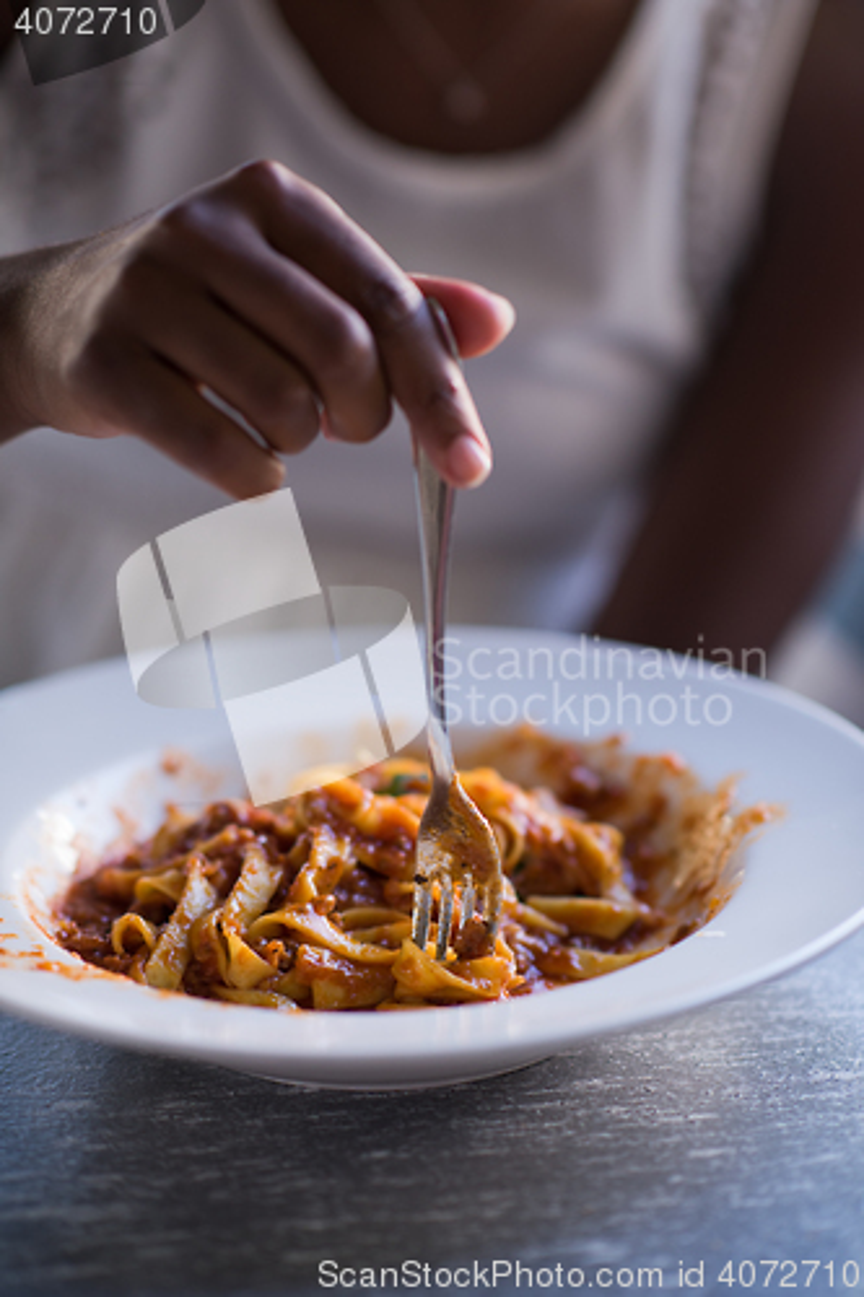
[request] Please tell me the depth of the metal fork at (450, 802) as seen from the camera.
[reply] It's about 43cm away.
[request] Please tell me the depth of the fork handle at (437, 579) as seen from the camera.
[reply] It's about 40cm away.
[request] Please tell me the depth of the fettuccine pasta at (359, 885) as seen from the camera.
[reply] It's about 47cm away.
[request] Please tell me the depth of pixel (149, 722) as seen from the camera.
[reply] It's about 55cm away.
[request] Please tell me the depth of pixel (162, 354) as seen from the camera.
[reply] It's about 39cm away.
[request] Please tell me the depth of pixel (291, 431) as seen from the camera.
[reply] It's about 39cm away.
